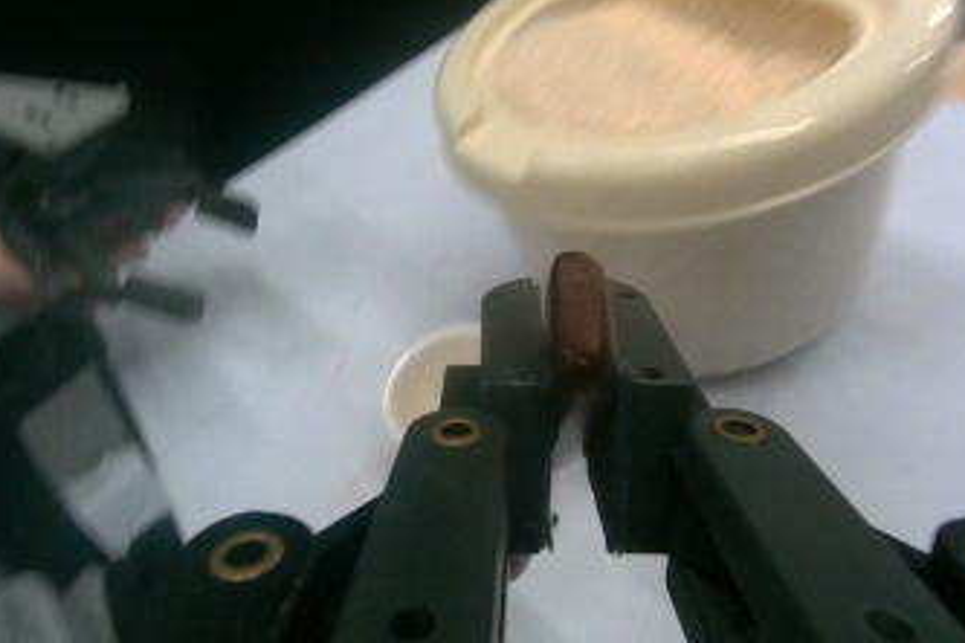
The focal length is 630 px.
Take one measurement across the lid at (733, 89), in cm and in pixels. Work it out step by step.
Physical size ≈ 17.7 cm
Edges: (439, 89), (940, 89)
Apparent size = 940 - 439 = 501 px
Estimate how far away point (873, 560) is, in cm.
5.2
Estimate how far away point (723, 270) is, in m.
0.231
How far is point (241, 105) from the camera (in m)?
1.021
